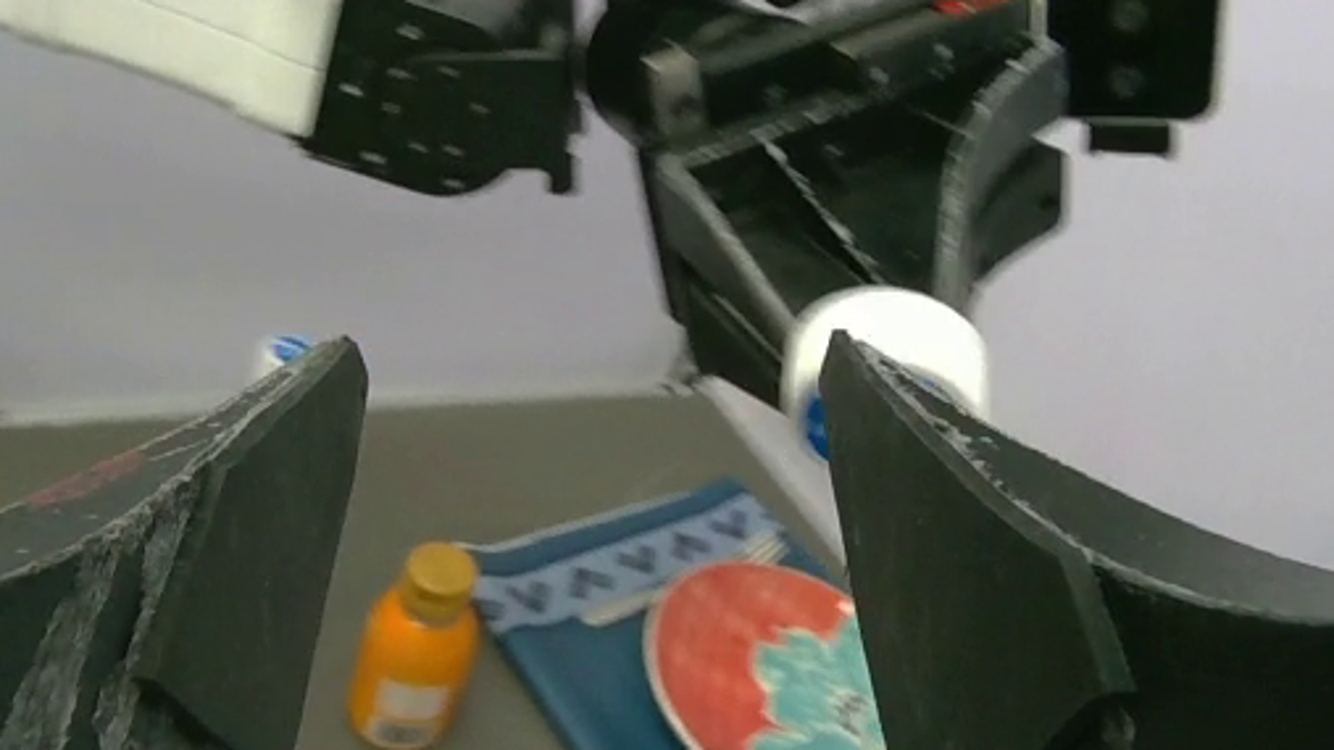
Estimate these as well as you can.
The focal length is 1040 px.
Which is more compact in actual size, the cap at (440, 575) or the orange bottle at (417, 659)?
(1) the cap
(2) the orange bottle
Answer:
1
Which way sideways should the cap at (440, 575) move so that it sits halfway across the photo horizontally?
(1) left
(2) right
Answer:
2
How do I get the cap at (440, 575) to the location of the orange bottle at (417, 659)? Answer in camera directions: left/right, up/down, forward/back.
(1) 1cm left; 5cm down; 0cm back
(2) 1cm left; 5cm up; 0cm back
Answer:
1
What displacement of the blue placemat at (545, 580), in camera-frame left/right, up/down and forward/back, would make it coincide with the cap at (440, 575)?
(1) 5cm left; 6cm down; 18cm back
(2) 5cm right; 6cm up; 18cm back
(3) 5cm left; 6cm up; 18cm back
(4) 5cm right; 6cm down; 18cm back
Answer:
3
